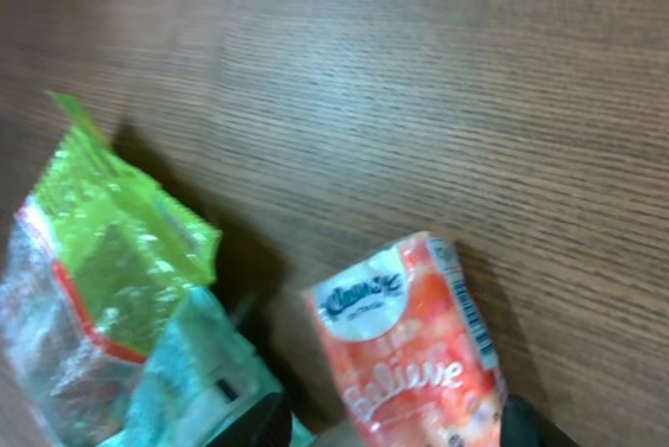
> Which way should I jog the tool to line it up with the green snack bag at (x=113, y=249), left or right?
Left
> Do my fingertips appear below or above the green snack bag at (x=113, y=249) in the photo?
Below
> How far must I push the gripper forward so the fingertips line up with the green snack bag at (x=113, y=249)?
~11.7 cm
